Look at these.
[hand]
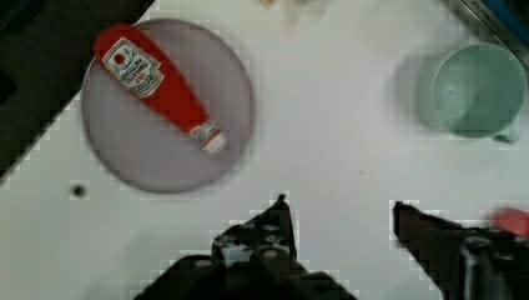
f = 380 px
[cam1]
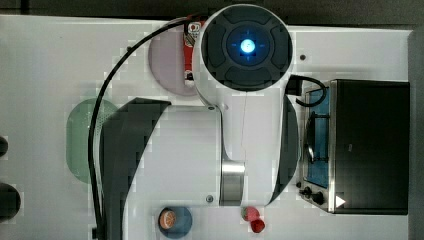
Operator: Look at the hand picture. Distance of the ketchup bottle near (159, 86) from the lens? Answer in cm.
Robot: I'd estimate 49.5 centimetres.
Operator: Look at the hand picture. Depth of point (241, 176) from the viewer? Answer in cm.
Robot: I'd estimate 56.3 centimetres.
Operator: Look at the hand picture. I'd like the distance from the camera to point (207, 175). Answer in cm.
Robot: Roughly 55.6 centimetres from the viewpoint.
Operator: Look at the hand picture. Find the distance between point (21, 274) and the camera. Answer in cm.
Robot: Looks like 54.9 centimetres.
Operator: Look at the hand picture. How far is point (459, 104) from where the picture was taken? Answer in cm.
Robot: The depth is 56.3 centimetres.
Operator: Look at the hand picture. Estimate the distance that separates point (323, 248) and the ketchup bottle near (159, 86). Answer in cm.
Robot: Somewhere around 32.4 centimetres.
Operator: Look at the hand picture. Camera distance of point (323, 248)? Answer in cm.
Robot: Point (323, 248) sits about 56.5 centimetres away.
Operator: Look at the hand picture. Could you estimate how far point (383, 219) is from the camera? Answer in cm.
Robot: The depth is 56.8 centimetres.
